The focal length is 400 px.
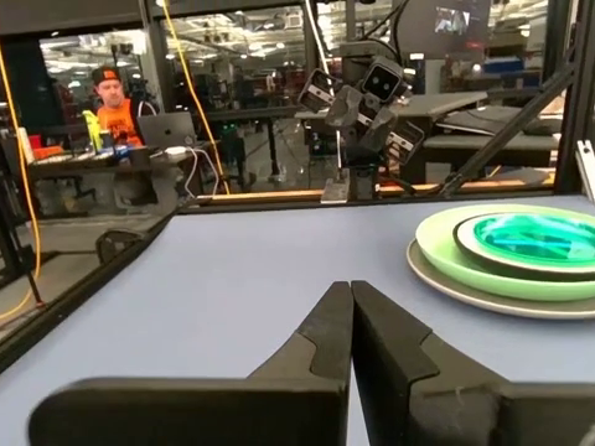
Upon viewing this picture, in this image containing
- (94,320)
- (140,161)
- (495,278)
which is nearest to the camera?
(495,278)

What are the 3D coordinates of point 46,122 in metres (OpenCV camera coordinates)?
(-2.195, -0.884, 3.564)

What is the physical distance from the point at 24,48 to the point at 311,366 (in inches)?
171.99

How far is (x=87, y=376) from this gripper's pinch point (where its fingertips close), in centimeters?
35.7

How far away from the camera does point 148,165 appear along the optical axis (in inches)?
88.20

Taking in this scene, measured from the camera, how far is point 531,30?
3.33 meters

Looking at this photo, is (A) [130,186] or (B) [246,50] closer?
(A) [130,186]

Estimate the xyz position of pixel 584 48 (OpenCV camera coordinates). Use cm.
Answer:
(45.8, -27.8, 62.3)

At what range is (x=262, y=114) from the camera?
3608 mm

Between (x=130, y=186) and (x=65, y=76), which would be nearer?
(x=130, y=186)

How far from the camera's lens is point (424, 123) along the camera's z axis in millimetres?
1090

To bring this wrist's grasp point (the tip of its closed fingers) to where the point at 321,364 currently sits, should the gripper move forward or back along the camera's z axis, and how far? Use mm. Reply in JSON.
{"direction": "back", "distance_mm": 47}

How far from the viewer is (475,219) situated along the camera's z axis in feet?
1.80

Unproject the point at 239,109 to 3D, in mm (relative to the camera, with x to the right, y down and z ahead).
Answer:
(-513, -1016, 3625)

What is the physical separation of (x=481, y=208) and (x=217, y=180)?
2247 millimetres

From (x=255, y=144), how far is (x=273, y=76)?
639mm

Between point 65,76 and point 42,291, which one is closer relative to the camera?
point 42,291

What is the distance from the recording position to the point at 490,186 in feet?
2.52

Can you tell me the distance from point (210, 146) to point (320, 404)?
2.65m

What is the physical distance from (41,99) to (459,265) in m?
4.09

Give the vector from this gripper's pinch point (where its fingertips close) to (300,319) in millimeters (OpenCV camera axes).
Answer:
(-10, 82, 317)

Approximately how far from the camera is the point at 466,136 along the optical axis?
1.06 meters

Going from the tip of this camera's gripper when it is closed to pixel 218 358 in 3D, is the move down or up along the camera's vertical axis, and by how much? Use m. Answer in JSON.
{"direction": "down", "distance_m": 0.107}

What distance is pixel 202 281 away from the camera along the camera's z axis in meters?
0.53

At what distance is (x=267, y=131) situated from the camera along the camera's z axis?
143.93 inches

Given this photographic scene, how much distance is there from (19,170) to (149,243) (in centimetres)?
199.7

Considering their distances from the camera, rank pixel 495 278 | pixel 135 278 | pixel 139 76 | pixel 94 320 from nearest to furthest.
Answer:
pixel 495 278 < pixel 94 320 < pixel 135 278 < pixel 139 76
